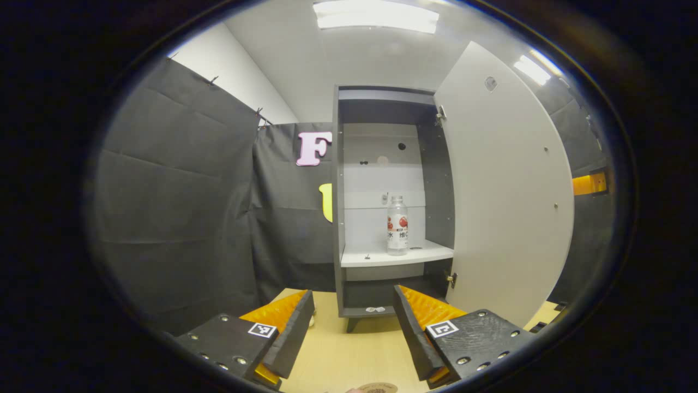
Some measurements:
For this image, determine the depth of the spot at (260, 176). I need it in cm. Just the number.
147.1
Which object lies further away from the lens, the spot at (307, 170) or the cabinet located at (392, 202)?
spot at (307, 170)
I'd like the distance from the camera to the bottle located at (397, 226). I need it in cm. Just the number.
56.0
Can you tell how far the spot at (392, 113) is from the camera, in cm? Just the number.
70.8
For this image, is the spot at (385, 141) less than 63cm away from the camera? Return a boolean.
False
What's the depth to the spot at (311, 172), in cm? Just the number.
159.3
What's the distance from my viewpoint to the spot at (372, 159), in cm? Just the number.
86.7
